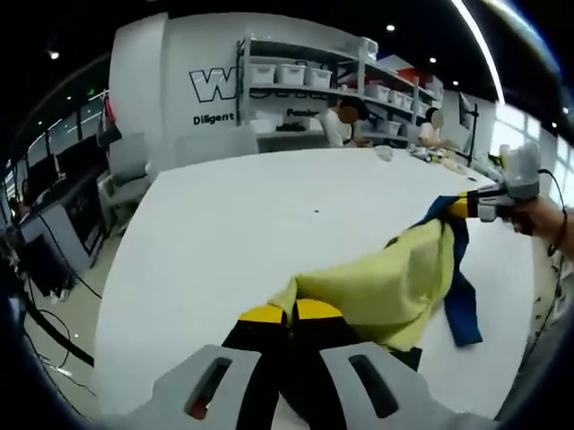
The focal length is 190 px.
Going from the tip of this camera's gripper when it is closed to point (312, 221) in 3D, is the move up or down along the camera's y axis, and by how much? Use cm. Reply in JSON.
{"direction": "up", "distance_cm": 3.5}

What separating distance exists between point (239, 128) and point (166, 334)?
3.193ft

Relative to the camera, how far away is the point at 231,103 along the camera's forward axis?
80.09 inches

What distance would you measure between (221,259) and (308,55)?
2.666m

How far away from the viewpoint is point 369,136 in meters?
2.503

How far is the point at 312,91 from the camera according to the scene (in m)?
2.076

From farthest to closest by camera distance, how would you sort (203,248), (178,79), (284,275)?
(178,79) → (203,248) → (284,275)

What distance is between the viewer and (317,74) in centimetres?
177.3

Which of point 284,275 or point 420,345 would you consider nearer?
point 420,345

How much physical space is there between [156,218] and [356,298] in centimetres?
48.4

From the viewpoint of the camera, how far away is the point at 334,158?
2.848 ft

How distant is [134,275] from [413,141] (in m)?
2.659

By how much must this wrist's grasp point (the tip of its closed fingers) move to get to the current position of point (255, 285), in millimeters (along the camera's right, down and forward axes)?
(-50, 52, 133)

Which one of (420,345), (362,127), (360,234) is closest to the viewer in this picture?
(420,345)

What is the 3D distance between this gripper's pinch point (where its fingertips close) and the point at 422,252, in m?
0.146

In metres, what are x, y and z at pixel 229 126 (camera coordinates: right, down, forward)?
(-0.802, -1.127, 2.164)

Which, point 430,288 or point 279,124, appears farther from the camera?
point 279,124

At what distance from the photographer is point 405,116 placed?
2971mm

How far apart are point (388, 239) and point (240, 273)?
11.26 inches

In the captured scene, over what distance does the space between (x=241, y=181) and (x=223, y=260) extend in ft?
1.151

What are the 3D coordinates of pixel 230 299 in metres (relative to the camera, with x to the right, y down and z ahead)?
(-0.085, 0.117, 0.234)

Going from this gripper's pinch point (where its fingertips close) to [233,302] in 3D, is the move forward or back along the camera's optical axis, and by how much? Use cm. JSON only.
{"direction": "forward", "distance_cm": 10.6}

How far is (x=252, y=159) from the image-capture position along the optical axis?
2.706 ft

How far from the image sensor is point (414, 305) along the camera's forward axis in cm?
15.4

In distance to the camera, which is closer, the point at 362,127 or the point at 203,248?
the point at 203,248

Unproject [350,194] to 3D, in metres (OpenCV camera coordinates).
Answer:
(0.165, -0.056, 0.519)

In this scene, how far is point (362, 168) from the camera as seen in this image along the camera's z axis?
0.740 meters
